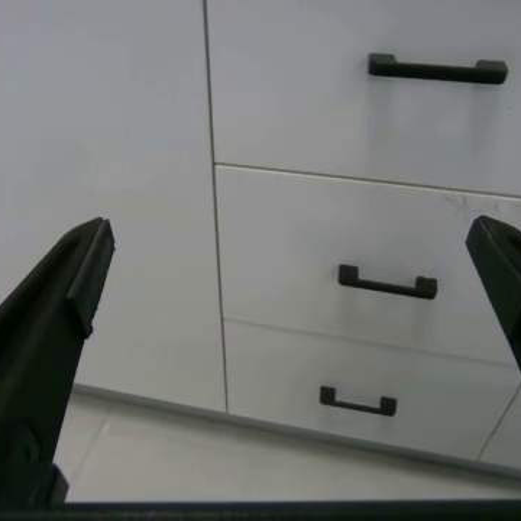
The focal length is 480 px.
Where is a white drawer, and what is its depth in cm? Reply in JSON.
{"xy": [452, 392], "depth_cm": 60.0}
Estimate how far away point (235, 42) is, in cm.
39.3
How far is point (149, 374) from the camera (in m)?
0.689
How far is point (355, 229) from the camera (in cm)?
48.0
